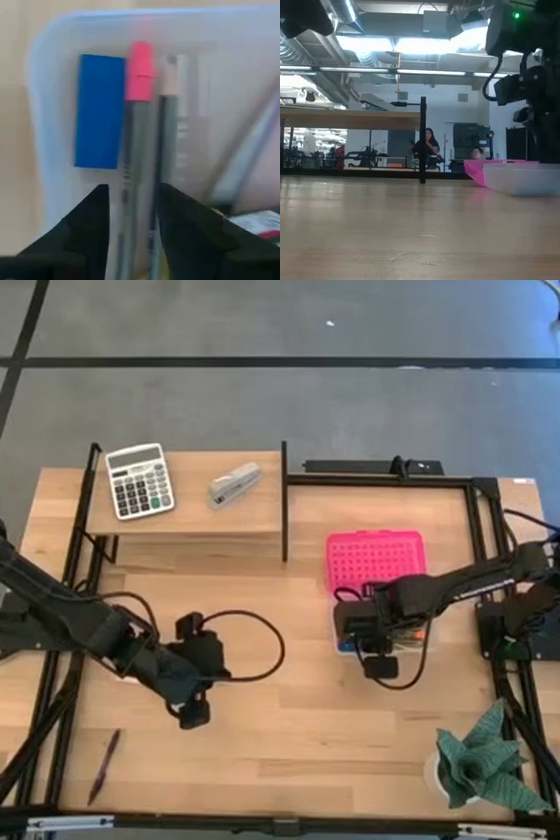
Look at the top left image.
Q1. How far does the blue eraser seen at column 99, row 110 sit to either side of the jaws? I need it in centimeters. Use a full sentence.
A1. Relative to the jaws, the side-to-side position of the blue eraser seen at column 99, row 110 is 1.5 cm to the left.

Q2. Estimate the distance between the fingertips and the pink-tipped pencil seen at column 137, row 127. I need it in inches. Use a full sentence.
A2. The straight-line distance between the gripper tips and the pink-tipped pencil seen at column 137, row 127 is 1.2 in.

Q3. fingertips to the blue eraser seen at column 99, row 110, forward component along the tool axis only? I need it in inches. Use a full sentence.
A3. Looking down the gripper's axis, the fingertips are behind the blue eraser seen at column 99, row 110 by 0.9 in.

